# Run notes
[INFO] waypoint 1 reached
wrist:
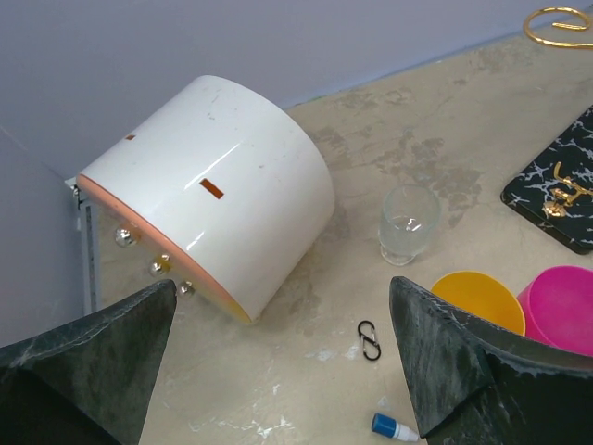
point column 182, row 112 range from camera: 35.2 cm
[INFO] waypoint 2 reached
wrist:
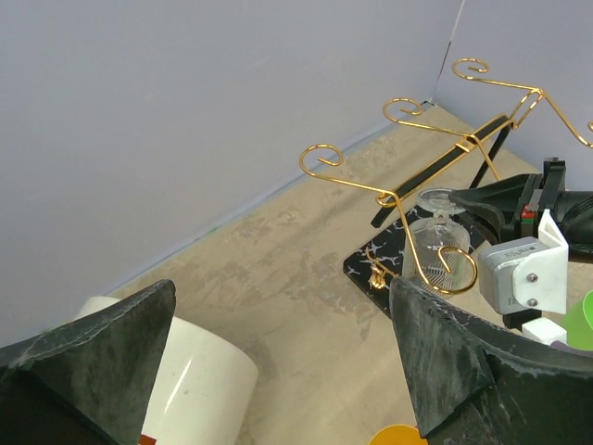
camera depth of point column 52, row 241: 52.8 cm
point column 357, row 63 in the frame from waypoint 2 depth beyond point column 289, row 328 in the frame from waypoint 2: 9.6 cm
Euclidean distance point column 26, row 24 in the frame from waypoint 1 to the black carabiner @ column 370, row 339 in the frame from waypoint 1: 60.5 cm
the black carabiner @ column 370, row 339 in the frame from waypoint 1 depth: 46.5 cm
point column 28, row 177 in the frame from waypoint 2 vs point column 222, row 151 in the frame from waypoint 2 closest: point column 28, row 177 in the frame from waypoint 2
